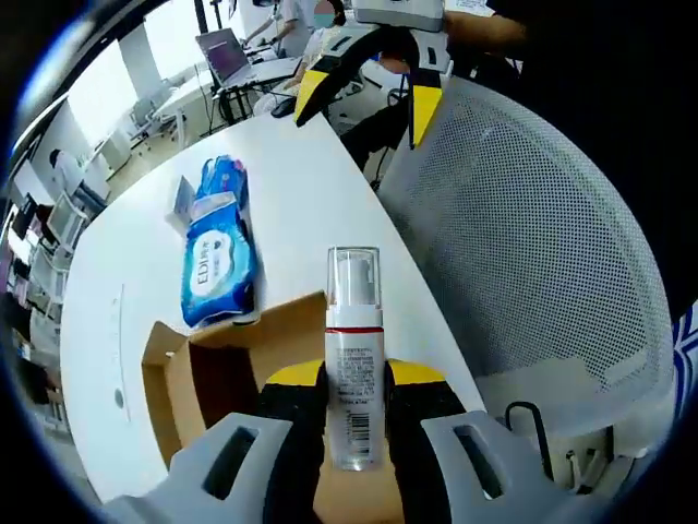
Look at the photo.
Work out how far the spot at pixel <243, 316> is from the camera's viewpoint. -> about 27.5cm
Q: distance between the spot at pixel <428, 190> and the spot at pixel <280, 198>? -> about 24.2cm
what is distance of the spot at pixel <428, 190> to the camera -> about 28.8cm
